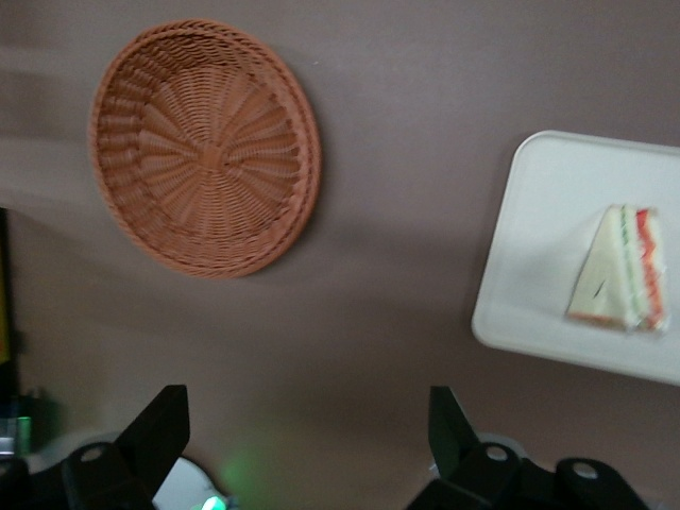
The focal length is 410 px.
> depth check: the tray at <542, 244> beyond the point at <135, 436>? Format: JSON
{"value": true}
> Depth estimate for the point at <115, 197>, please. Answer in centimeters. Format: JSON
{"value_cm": 52.8}
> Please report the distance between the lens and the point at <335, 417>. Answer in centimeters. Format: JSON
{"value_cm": 60.6}
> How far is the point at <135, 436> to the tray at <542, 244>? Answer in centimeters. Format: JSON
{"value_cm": 47.9}
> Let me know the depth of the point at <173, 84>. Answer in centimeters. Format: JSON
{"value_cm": 50.5}
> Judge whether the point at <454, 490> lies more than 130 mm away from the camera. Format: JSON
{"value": false}
